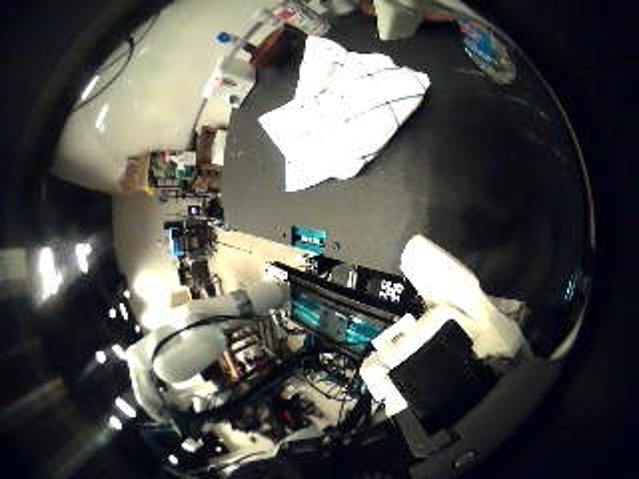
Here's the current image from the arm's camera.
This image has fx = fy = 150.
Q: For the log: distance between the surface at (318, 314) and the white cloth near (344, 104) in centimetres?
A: 46.6 cm
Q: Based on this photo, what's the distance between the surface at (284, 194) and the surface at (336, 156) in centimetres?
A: 16.9 cm
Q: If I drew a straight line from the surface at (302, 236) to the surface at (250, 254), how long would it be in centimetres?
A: 213.7 cm
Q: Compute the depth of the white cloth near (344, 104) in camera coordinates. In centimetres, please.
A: 16.7 cm
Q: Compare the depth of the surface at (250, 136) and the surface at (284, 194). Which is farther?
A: The surface at (250, 136)
